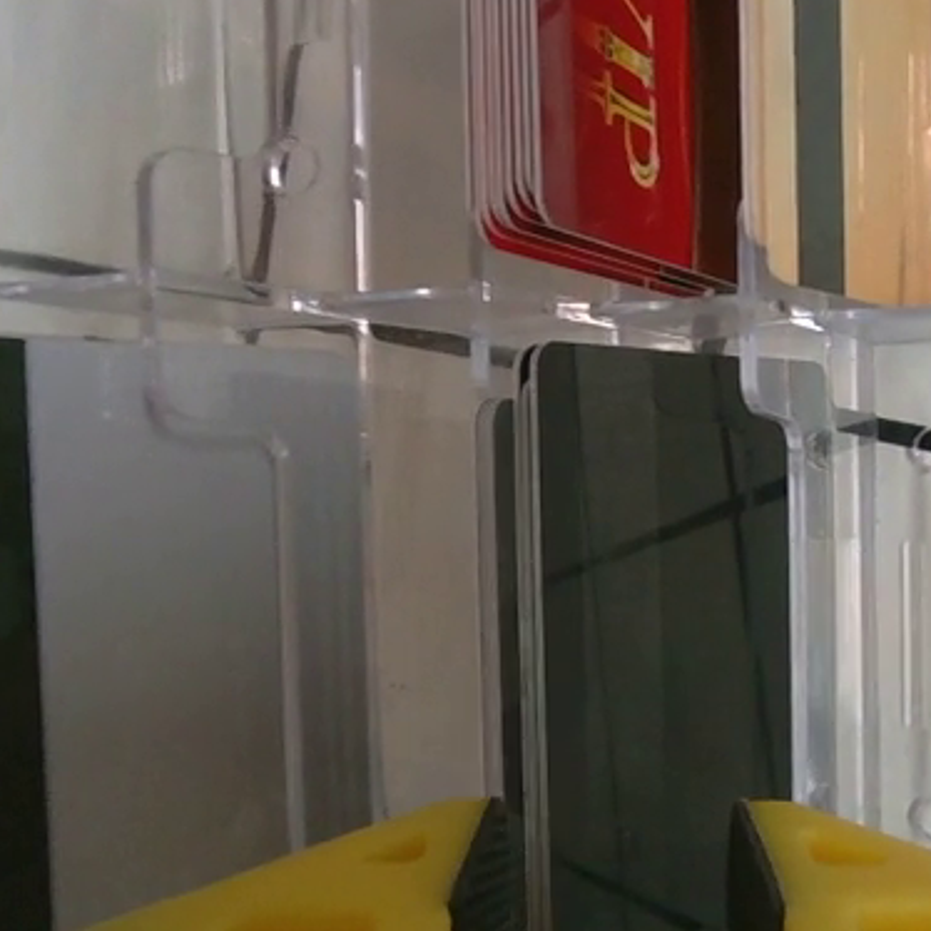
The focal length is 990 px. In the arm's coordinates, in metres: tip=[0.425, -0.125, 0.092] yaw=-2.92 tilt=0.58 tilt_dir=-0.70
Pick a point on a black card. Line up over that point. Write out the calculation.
Black card: at (648, 633)
Spot straight below the gripper: (691, 778)
Error right in the image ≈ -0.004 m
Error up in the image ≈ 0.017 m
Image right, in the arm's axes = (cos(yaw), sin(yaw)) = (cos(-2.92), sin(-2.92)) = (-0.976, -0.220)
Image up, in the arm's axes = (-sin(yaw), cos(yaw)) = (0.220, -0.976)
Move = error right · image right + error up · image up = -0.004 · (-0.976, -0.220) + 0.017 · (0.220, -0.976) = (0.008, -0.016) m
Target = tip + move = (0.425, -0.125) + (0.008, -0.016) = (0.433, -0.141) m
Distance to move = √(0.008² + (-0.016)²) = 0.018 m
Lined up already (within 0.02 m)? 0.018 < 0.02, so yes
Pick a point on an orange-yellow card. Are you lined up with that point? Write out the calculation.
Orange-yellow card: at (889, 85)
Spot straight below the gripper: (691, 778)
Error right in the image ≈ 0.019 m
Error up in the image ≈ 0.090 m
Image right, in the arm's axes = (cos(yaw), sin(yaw)) = (cos(-2.92), sin(-2.92)) = (-0.976, -0.220)
Image up, in the arm's axes = (-sin(yaw), cos(yaw)) = (0.220, -0.976)
Move = error right · image right + error up · image up = 0.019 · (-0.976, -0.220) + 0.090 · (0.220, -0.976) = (0.001, -0.092) m
Target = tip + move = (0.425, -0.125) + (0.001, -0.092) = (0.426, -0.217) m
Distance to move = √(0.001² + (-0.092)²) = 0.092 m
Lined up (within 0.02 m)? 0.092 ≥ 0.02, so no
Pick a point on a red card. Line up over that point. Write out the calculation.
Red card: at (623, 85)
Spot straight below the gripper: (691, 778)
Error right in the image ≈ -0.006 m
Error up in the image ≈ 0.080 m
Image right, in the arm's axes = (cos(yaw), sin(yaw)) = (cos(-2.92), sin(-2.92)) = (-0.976, -0.220)
Image up, in the arm's axes = (-sin(yaw), cos(yaw)) = (0.220, -0.976)
Move = error right · image right + error up · image up = -0.006 · (-0.976, -0.220) + 0.080 · (0.220, -0.976) = (0.023, -0.077) m
Target = tip + move = (0.425, -0.125) + (0.023, -0.077) = (0.448, -0.202) m
Distance to move = √(0.023² + (-0.077)²) = 0.080 m
Lined up already (within 0.02 m)? 0.080 ≥ 0.02, so no
